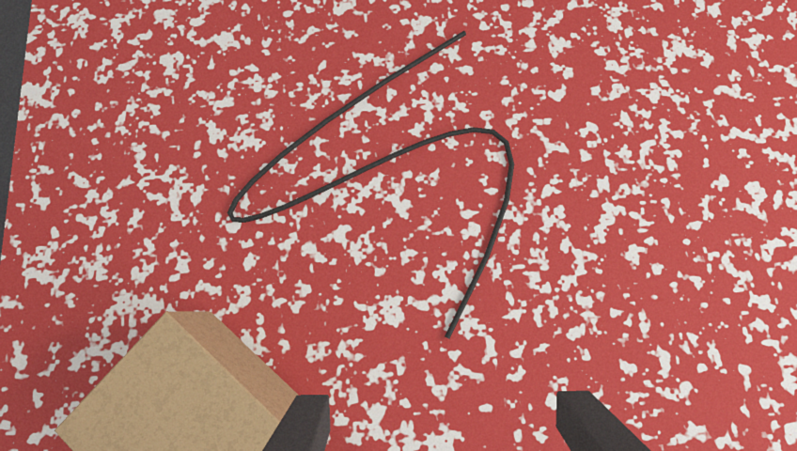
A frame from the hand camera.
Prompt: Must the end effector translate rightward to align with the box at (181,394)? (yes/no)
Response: No

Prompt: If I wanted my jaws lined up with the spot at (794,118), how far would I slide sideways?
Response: I need to move sideways to line up with the spot at (794,118), and the move is 25.4cm to the right.

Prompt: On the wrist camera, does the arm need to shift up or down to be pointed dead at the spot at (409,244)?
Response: To be aimed dead at the spot at (409,244), I should move in my camera view up.

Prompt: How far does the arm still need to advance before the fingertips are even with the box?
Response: Along where the gripper points, the separation between its tips and the box is 8.7cm.

